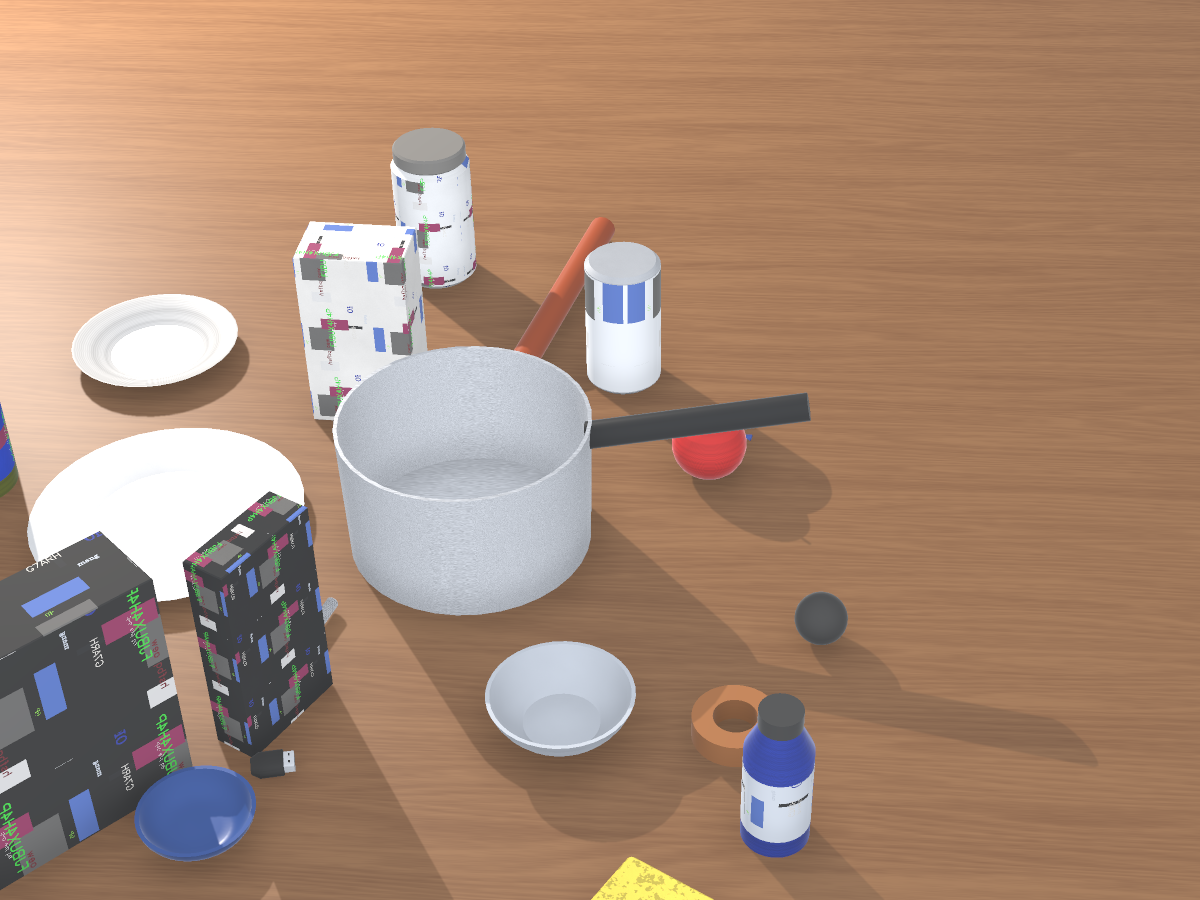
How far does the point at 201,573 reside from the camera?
1264 millimetres

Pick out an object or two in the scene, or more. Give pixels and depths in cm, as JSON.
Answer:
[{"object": "plate", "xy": [160, 497], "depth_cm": 158.8}]

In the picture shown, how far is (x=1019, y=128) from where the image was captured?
2068mm

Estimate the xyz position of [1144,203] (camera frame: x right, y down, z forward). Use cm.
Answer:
(55.1, -24.9, 194.0)

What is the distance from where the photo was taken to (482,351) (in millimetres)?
1557

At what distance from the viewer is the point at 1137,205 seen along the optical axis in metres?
1.94

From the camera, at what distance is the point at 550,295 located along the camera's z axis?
1.78m

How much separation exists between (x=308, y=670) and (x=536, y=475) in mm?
304

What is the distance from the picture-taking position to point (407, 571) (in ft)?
4.78

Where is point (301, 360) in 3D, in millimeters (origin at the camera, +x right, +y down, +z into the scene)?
(-272, -82, 1747)

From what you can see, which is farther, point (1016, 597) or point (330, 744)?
point (1016, 597)

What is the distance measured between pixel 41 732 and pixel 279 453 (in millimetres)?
434

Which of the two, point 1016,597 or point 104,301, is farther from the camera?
point 104,301

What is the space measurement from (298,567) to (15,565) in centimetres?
32.8

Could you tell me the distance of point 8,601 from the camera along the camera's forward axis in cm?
122.0

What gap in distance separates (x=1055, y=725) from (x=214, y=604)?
1.960ft

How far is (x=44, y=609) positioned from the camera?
1.21m

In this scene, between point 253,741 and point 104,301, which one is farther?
point 104,301
